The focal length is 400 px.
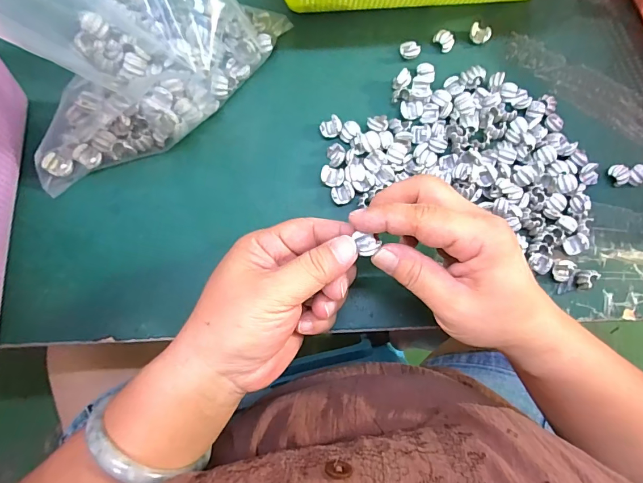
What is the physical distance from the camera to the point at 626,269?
0.287m

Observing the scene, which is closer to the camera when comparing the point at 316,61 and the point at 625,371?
the point at 625,371

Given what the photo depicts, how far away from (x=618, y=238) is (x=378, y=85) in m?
0.227

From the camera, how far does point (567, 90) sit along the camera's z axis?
31.7 cm

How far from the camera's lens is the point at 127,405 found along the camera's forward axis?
0.216 metres

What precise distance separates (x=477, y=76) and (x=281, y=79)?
0.157 metres

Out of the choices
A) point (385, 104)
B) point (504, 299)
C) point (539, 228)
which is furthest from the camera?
point (385, 104)

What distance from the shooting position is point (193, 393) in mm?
210

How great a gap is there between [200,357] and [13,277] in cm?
17.4

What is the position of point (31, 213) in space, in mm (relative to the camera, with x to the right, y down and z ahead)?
(-202, -20, 302)

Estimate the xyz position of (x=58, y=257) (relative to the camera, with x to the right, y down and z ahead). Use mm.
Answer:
(-180, 11, 296)

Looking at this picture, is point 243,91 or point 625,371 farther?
point 243,91

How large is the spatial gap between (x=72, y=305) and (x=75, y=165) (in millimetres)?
100

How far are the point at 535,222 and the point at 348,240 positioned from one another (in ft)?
0.531

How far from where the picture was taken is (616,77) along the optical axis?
12.49 inches

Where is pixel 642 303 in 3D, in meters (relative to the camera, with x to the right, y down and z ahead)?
(0.250, 0.048, 0.282)

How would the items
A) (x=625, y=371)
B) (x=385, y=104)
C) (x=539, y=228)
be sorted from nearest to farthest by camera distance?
(x=625, y=371) → (x=539, y=228) → (x=385, y=104)

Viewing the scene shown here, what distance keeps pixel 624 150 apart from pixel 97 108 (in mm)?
412

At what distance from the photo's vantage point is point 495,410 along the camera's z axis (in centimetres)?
21.4

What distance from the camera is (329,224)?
0.758 feet

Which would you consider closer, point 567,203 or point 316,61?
point 567,203

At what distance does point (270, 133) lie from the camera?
1.029ft

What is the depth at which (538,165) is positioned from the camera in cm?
29.5
